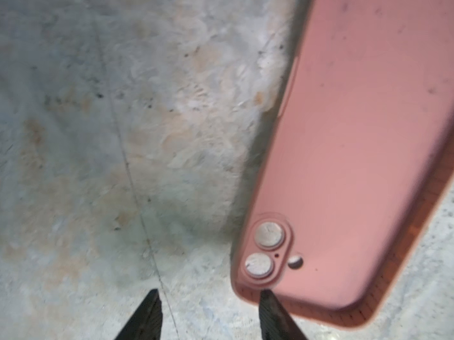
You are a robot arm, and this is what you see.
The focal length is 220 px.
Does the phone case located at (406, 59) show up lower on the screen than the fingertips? no
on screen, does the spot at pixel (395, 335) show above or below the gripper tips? below
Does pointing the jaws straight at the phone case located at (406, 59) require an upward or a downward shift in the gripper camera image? up
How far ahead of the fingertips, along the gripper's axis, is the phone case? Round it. 3 centimetres
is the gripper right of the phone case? no
